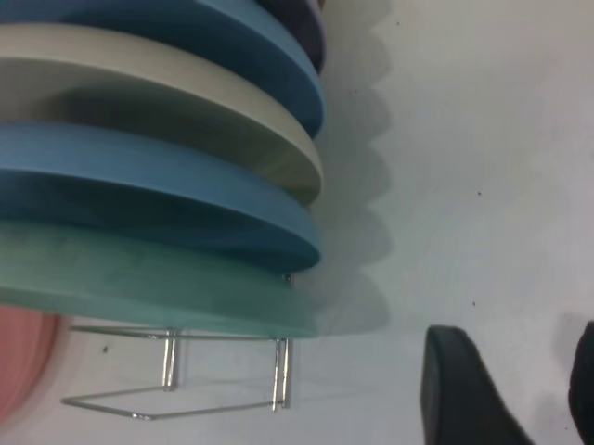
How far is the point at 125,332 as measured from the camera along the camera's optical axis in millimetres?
402

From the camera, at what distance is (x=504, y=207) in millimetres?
304

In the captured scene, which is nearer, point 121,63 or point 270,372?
point 121,63

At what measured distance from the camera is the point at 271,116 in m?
0.233

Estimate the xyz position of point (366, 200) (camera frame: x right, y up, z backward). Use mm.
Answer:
(45, 16, -341)

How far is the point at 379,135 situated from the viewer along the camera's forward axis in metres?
0.346

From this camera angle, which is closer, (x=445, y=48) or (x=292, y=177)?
(x=292, y=177)

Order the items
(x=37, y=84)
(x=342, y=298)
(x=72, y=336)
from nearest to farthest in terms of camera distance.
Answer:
(x=37, y=84)
(x=342, y=298)
(x=72, y=336)

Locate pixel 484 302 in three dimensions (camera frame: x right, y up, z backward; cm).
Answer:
(10.2, -4.0, -29.9)

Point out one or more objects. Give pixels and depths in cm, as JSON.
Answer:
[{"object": "rack", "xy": [166, 370], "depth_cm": 38.1}]

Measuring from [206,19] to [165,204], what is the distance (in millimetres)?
72

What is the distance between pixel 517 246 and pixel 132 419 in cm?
27.2

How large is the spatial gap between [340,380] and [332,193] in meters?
0.113

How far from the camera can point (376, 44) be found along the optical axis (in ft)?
1.180

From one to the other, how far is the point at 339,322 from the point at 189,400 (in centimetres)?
11.6

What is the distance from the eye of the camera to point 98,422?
15.72 inches

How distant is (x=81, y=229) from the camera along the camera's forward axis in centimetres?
19.7

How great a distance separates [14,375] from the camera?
1.456ft
